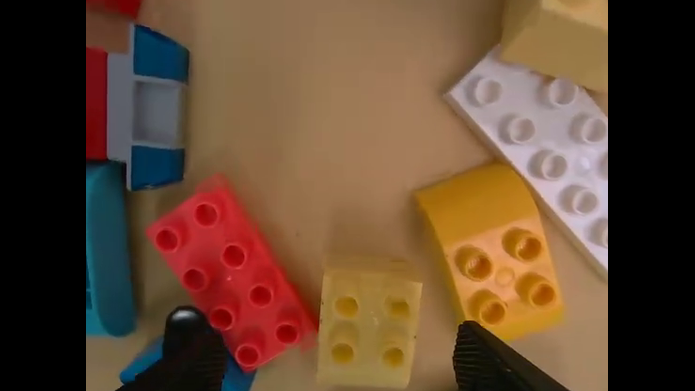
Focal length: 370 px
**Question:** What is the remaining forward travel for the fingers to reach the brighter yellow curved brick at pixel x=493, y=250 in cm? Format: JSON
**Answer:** {"result_cm": 3.0}

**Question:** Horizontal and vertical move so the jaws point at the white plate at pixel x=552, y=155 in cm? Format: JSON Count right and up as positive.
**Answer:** {"right_cm": 7.0, "up_cm": 3.6}

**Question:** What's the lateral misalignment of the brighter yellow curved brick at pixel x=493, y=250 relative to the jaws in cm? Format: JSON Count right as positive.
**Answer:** {"right_cm": 4.9}

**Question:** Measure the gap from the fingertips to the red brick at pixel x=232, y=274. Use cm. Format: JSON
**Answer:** {"result_cm": 5.1}

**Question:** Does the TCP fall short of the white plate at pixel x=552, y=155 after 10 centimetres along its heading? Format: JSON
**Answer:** {"result": false}

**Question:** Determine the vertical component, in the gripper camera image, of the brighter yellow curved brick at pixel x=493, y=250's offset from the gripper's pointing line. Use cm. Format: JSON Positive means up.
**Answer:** {"up_cm": 0.9}

